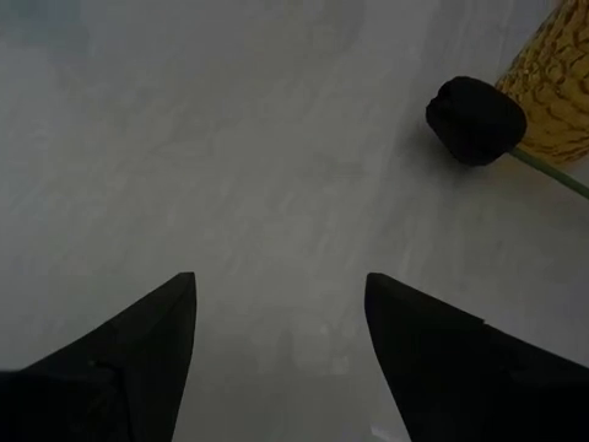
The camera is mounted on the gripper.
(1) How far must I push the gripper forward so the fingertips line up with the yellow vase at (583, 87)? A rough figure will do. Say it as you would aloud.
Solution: seventy-eight millimetres
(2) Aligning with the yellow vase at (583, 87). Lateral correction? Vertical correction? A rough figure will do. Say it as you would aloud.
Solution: right by one hundred thirty millimetres, then up by fifty-three millimetres
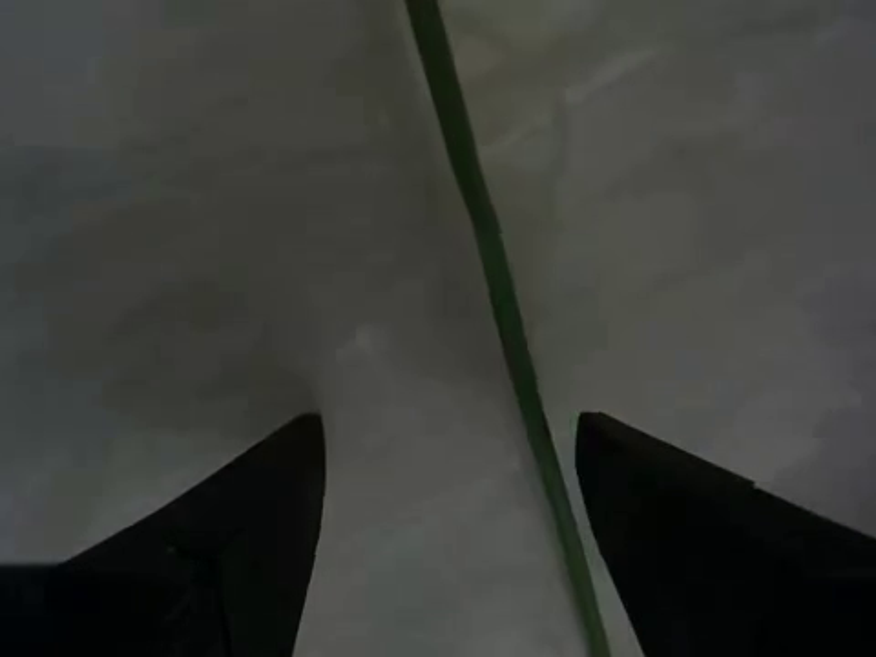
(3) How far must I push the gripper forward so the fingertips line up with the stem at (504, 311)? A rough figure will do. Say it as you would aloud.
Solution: ten millimetres
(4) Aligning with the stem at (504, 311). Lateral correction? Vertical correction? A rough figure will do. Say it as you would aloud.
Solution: right by ten millimetres, then up by twenty-one millimetres
